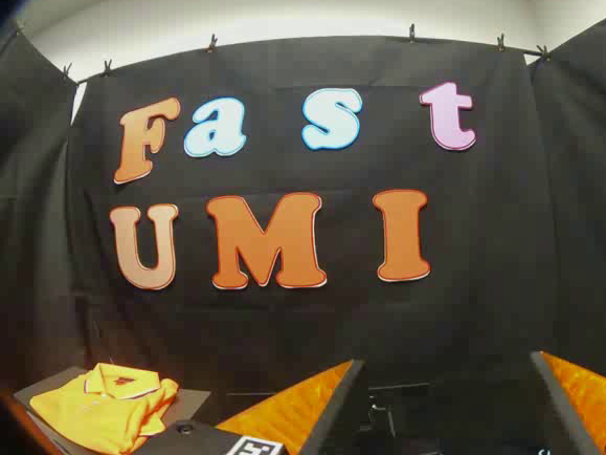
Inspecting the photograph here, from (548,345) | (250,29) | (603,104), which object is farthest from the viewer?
(250,29)

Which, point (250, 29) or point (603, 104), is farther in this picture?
point (250, 29)

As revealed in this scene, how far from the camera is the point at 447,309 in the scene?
994 mm

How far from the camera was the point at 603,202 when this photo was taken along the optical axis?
2.461 ft

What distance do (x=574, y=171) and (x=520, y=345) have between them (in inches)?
29.86

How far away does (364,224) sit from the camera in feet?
3.484

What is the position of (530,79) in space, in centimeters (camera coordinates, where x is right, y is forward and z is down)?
(88.8, 105.2, -74.4)

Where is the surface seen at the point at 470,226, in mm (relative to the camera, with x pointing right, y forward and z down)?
(552, 1022, 0)

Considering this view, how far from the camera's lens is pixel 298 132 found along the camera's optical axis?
112.1cm

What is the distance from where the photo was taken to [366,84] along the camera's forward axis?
1.123m

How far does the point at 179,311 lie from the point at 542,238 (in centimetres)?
133.9

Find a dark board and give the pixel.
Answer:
(189, 406)

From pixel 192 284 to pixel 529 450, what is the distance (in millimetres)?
1462

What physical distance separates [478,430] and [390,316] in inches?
24.65

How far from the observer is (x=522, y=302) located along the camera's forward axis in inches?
37.70

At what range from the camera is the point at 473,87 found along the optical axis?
42.63 inches

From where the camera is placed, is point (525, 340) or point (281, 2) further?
point (281, 2)

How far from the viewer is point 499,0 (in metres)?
1.375
